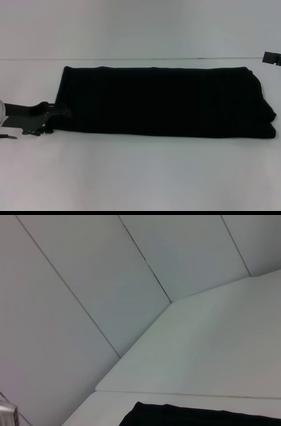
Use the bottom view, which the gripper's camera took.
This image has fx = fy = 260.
- Along the viewing direction, how far away is the pale panelled wall at (x=87, y=281)?
- 1004 mm
- Looking at this photo, what's the depth of the black shirt at (x=197, y=418)?
- 517 mm
- Point (x=242, y=370) vs point (x=83, y=393): is the first one farther from the camera? (Y/N)
- N
- What distance is point (x=187, y=287) from the camera at?
- 1164 mm
- Can you measure point (x=64, y=238) to the pale panelled wall at (x=87, y=281)?
- 170 mm
- Range to point (x=174, y=366)?
- 743 mm
